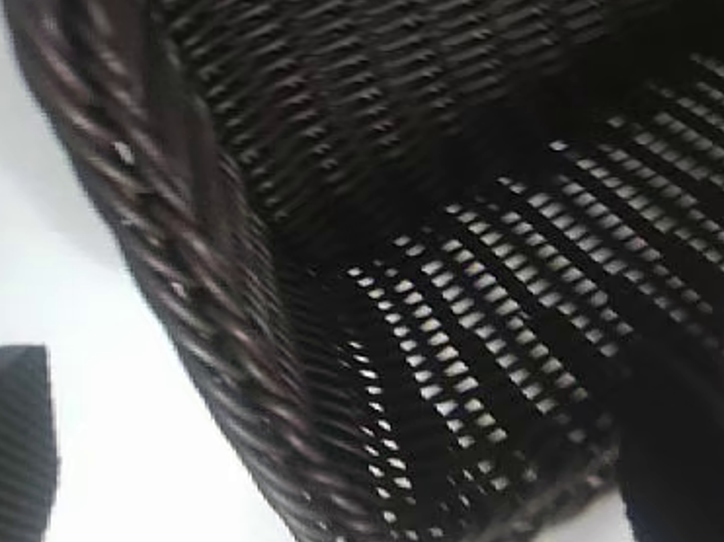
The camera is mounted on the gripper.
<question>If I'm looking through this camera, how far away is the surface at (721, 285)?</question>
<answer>About 289 millimetres</answer>
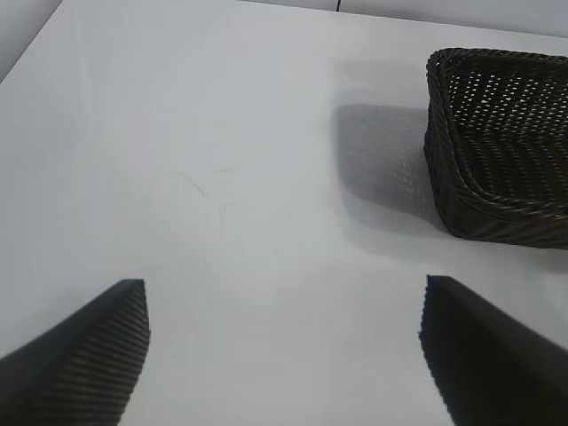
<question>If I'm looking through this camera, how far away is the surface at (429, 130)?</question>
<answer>About 467 millimetres</answer>
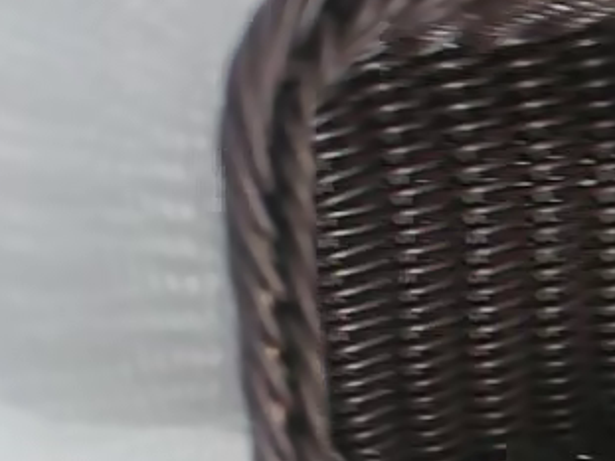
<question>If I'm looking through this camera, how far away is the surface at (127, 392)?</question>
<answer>About 298 millimetres</answer>
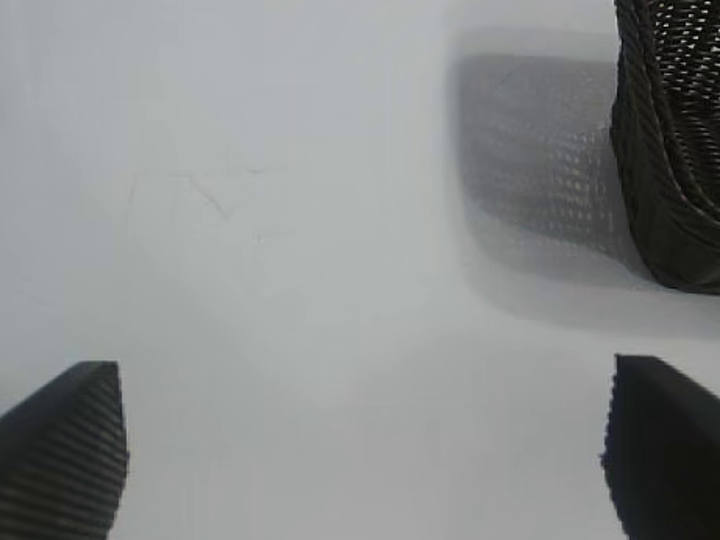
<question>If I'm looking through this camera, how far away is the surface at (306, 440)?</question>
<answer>About 362 millimetres</answer>
